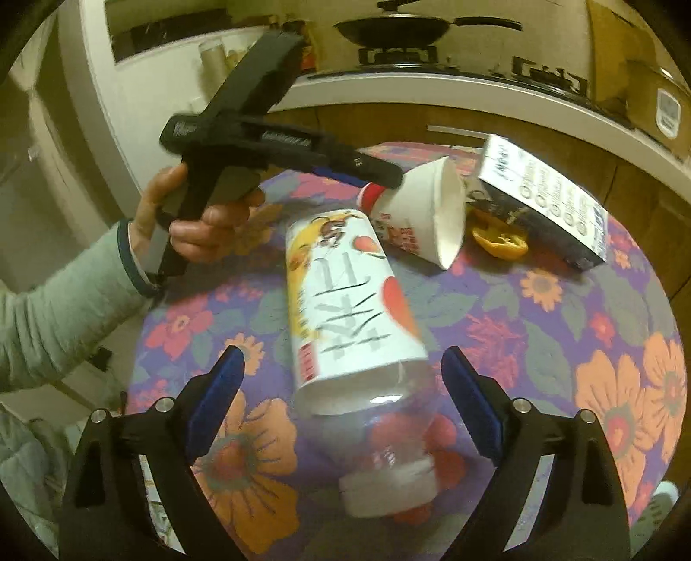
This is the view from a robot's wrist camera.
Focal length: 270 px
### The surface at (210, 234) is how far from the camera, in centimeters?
Approximately 18.7 centimeters.

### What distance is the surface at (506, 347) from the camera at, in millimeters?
Approximately 151 millimeters.

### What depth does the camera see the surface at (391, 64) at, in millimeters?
Approximately 512 millimeters.

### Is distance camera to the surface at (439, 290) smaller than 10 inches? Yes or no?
Yes.

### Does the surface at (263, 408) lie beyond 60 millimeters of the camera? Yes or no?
Yes.

